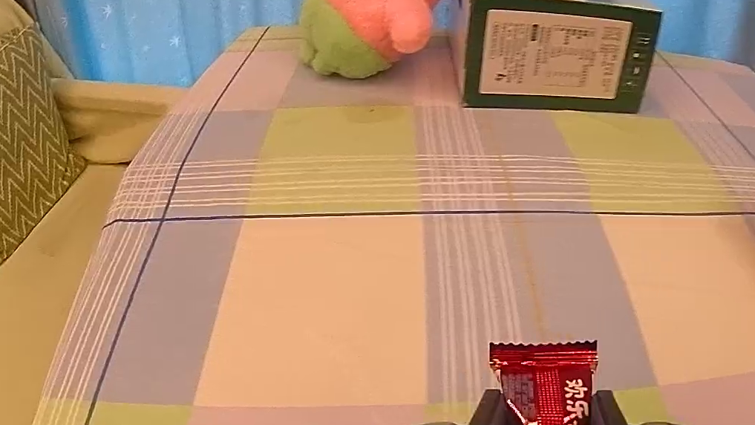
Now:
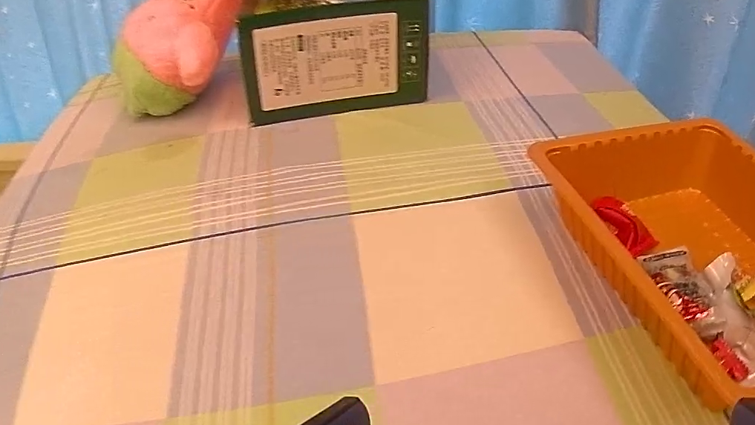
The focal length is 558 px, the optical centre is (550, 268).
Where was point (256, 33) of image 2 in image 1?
[491, 13]
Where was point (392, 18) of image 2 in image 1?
[626, 26]
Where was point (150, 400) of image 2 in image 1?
[405, 382]
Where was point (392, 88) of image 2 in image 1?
[610, 95]
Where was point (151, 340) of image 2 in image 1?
[393, 314]
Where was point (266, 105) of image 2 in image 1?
[484, 87]
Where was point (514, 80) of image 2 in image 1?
[710, 106]
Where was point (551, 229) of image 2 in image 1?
out of view
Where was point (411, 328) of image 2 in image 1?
[680, 333]
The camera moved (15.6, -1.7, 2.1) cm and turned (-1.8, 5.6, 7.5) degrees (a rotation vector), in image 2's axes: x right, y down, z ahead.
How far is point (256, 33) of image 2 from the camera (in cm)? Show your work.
Same point in image 1: (491, 13)
Lens distortion: too large to triangulate
Estimated depth ~ 46.6 cm
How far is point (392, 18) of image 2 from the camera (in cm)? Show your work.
Same point in image 1: (626, 26)
Lens distortion: too large to triangulate
Estimated depth ~ 51.8 cm
